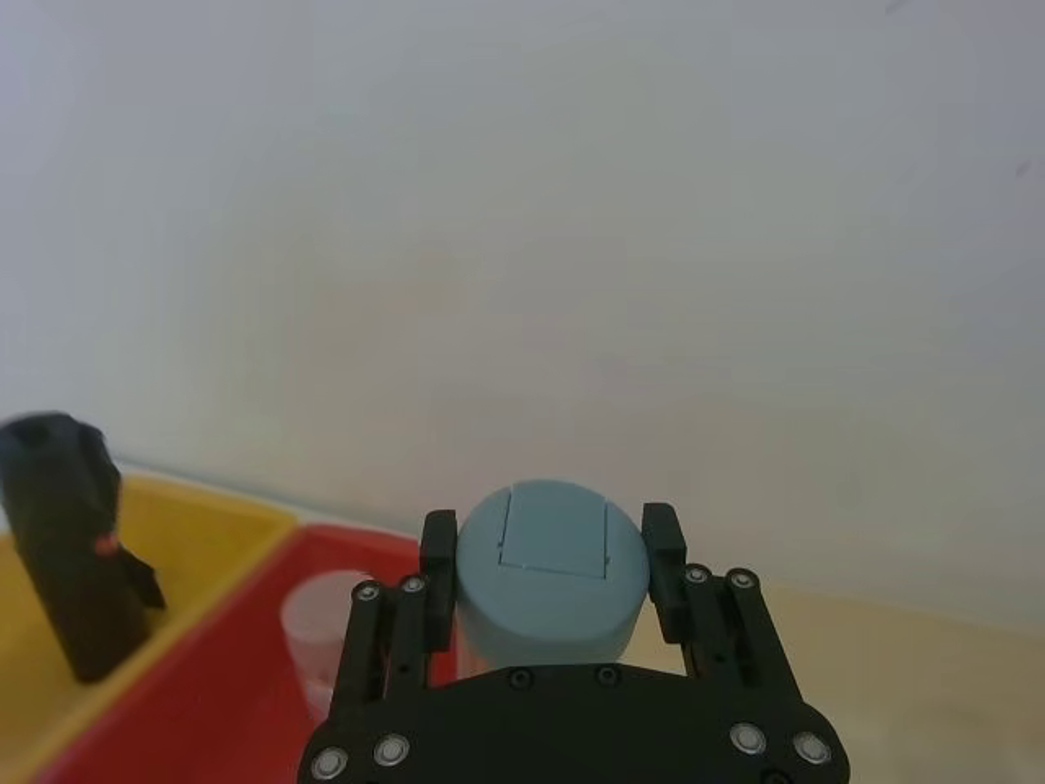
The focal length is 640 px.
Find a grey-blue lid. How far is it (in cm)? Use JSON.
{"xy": [552, 570], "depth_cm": 15.4}
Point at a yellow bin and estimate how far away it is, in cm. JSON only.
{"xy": [204, 539], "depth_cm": 43.8}
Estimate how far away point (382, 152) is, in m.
0.39
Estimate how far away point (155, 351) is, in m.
0.53
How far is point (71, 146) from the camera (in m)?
0.47
